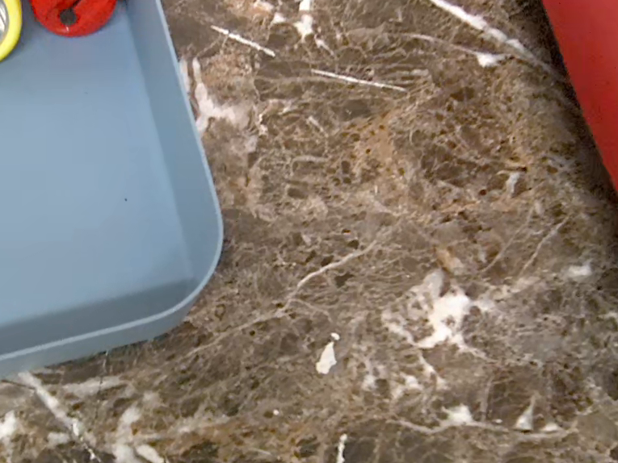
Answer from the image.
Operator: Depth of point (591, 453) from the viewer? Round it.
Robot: 20 centimeters.
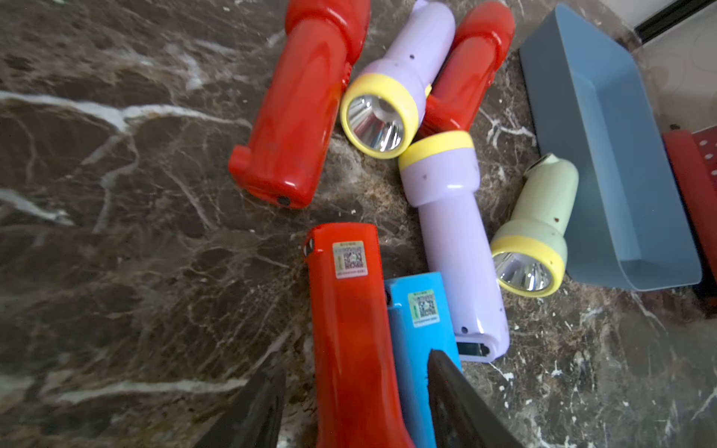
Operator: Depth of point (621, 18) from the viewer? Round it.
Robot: 49 centimeters.
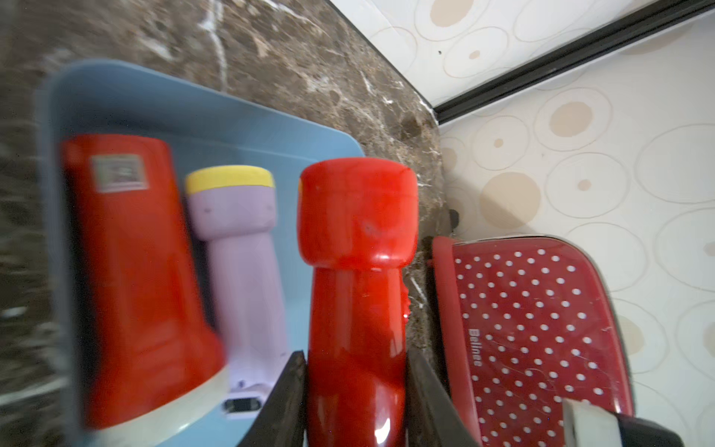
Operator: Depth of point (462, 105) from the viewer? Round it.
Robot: 54 centimeters.
